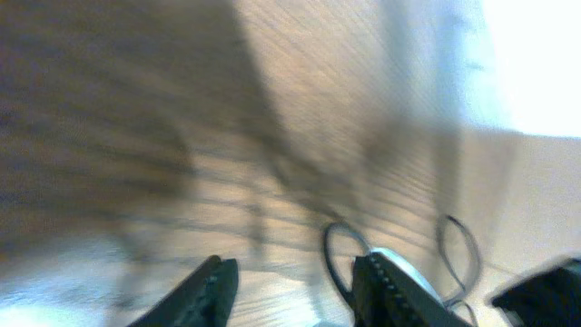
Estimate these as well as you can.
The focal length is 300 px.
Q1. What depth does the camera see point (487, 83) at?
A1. Point (487, 83) sits about 47.4 centimeters away.

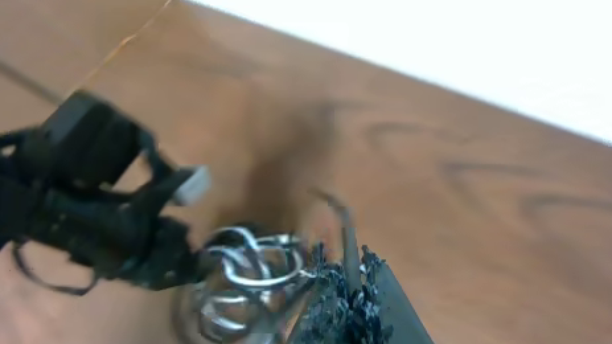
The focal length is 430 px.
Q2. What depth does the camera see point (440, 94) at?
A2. Point (440, 94) sits about 54.0 centimeters away.

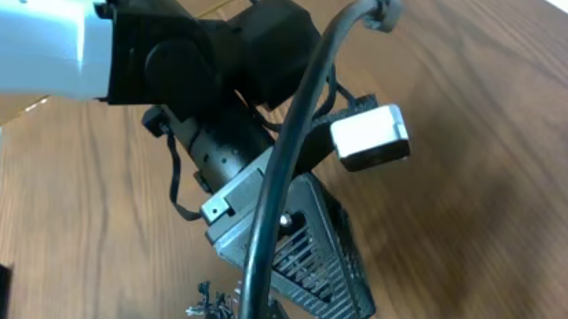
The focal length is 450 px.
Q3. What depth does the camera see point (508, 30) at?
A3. Point (508, 30) sits about 54.3 centimeters away.

